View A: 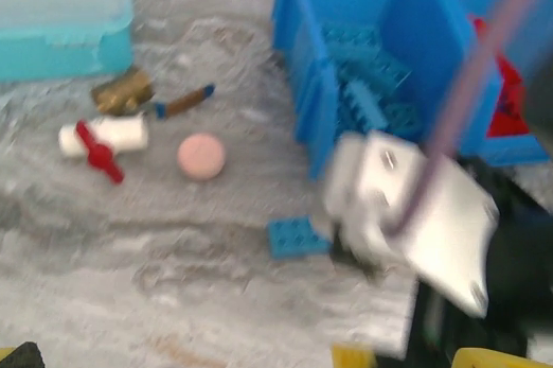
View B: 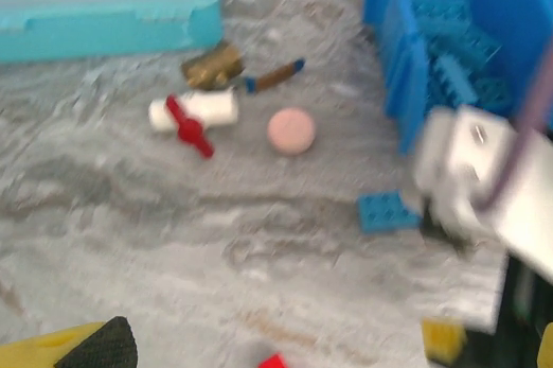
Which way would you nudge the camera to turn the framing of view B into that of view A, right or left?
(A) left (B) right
(B)
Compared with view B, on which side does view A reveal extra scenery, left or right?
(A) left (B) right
(B)
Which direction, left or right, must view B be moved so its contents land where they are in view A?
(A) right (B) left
(B)
